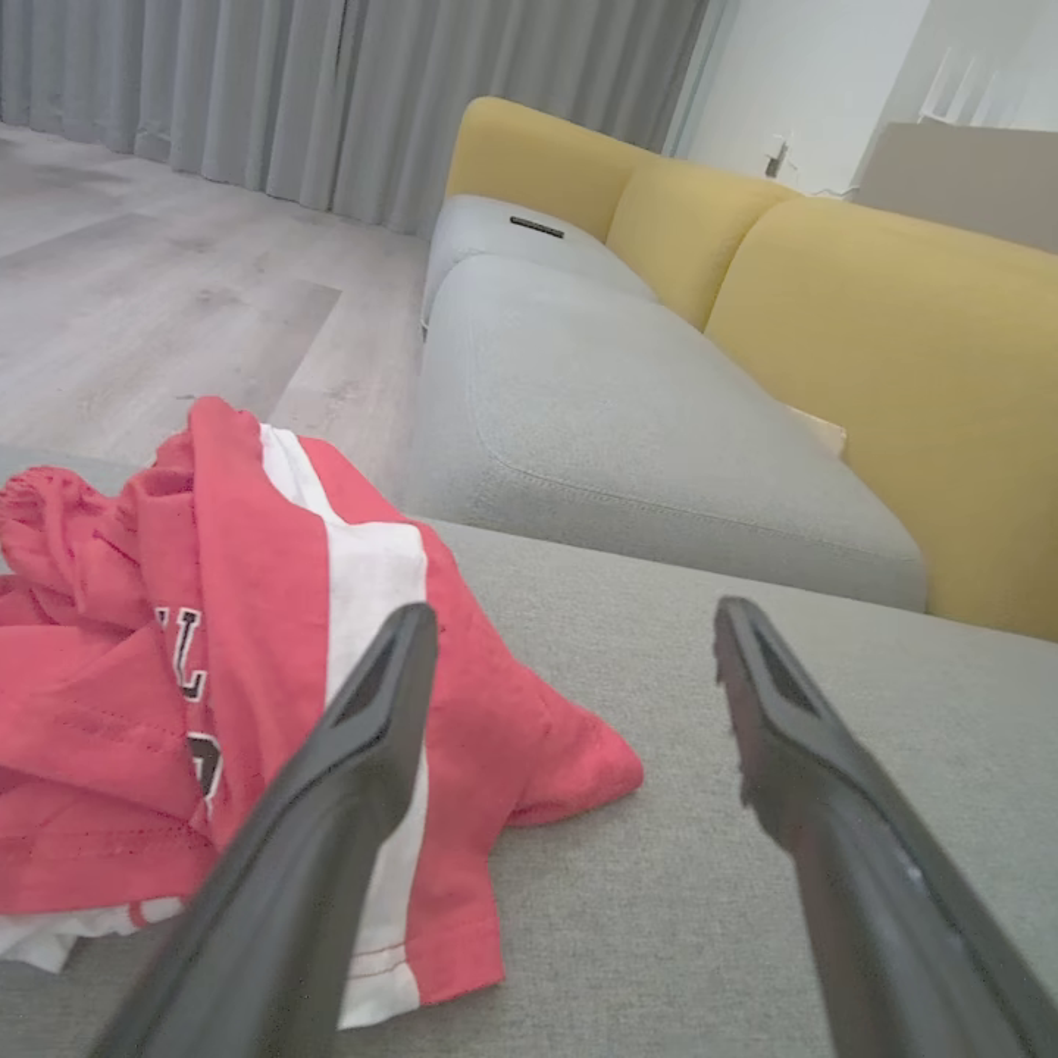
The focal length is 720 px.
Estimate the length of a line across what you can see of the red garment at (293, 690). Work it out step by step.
Physical span: about 14.6 cm
Edges: (52, 910), (448, 550)
Span in pixels = sqrt((448 - 52)^2 + (910 - 550)^2) = 535 px
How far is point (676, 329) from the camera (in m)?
1.347
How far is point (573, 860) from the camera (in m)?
0.260
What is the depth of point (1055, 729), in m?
0.457
